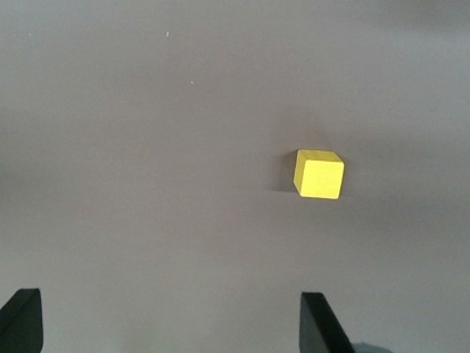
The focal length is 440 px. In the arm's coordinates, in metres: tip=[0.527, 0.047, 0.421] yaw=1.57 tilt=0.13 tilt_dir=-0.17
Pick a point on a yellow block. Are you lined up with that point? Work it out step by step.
Yellow block: at (319, 174)
Where the gripper would land: (199, 110)
Error right in the image ≈ 0.149 m
Error up in the image ≈ -0.075 m
Image right, in the arm's axes = (cos(yaw), sin(yaw)) = (cos(1.57), sin(1.57)) = (0.001, 1.000)
Image up, in the arm's axes = (-sin(yaw), cos(yaw)) = (-1.000, 0.001)
Move = error right × image right + error up × image up = 0.149 × (0.001, 1.000) + (-0.075) × (-1.000, 0.001) = (0.075, 0.149) m
Goal = tip + move = (0.527, 0.047) + (0.075, 0.149) = (0.602, 0.196) m
Distance to move = √(0.075² + 0.149²) = 0.167 m
Lined up (within 0.02 m)? 0.167 ≥ 0.02, so no
